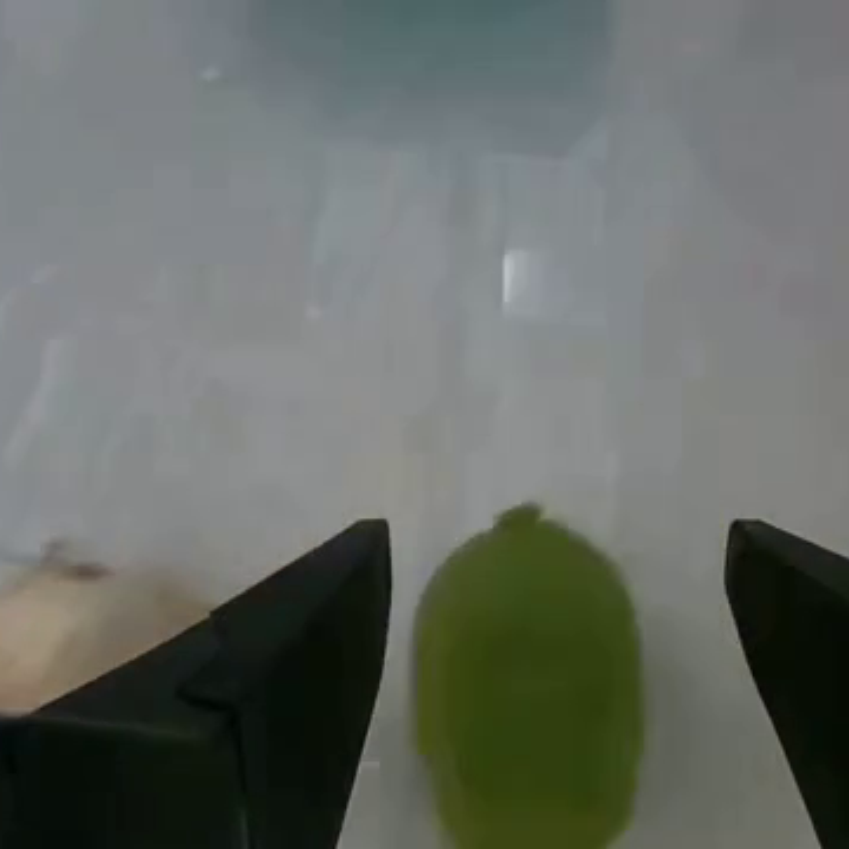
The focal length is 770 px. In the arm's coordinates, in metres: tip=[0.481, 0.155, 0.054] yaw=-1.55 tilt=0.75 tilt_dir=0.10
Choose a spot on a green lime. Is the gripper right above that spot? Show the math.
Green lime: pixel (529, 687)
Going straight down, the gripper lands at: (570, 612)
Error right in the picture ≈ -0.008 m
Error up in the picture ≈ -0.014 m
Picture right, in the arm's axes = (cos(yaw), sin(yaw)) = (cos(-1.55), sin(-1.55)) = (0.021, -1.000)
Picture up, in the arm's axes = (-sin(yaw), cos(yaw)) = (1.000, 0.021)
Move = error right × picture right + error up × picture up = -0.008 × (0.021, -1.000) + (-0.014) × (1.000, 0.021) = (-0.014, 0.008) m
Target = tip + move = (0.481, 0.155) + (-0.014, 0.008) = (0.467, 0.163) m
Length of the move = √((-0.014)² + 0.008²) = 0.016 m
Lined up (within 0.02 m)? 0.016 < 0.02, so yes
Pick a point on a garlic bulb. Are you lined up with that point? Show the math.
Garlic bulb: pixel (17, 654)
Going straight down, the gripper lands at: (570, 612)
Error right in the picture ≈ -0.084 m
Error up in the picture ≈ -0.011 m
Picture right, in the arm's axes = (cos(yaw), sin(yaw)) = (cos(-1.55), sin(-1.55)) = (0.021, -1.000)
Picture up, in the arm's axes = (-sin(yaw), cos(yaw)) = (1.000, 0.021)
Move = error right × picture right + error up × picture up = -0.084 × (0.021, -1.000) + (-0.011) × (1.000, 0.021) = (-0.013, 0.084) m
Target = tip + move = (0.481, 0.155) + (-0.013, 0.084) = (0.468, 0.239) m
Length of the move = √((-0.013)² + 0.084²) = 0.085 m
Lined up (within 0.02 m)? 0.085 ≥ 0.02, so no
